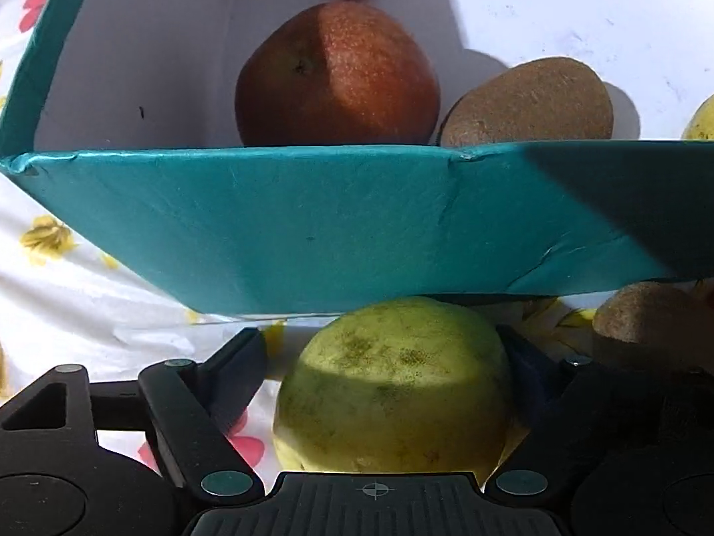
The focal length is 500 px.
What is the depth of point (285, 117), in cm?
14.6
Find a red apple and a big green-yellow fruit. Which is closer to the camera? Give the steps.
Red apple: at (336, 77), depth ≈ 14.0 cm
Big green-yellow fruit: at (400, 398), depth ≈ 10.2 cm
Compare the depths: 10.2 < 14.0
Closer: big green-yellow fruit
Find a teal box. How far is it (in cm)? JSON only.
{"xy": [306, 211], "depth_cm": 8.4}
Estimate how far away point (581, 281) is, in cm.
14.0
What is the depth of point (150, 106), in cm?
13.7
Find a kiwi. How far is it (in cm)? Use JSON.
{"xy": [530, 104], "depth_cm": 15.6}
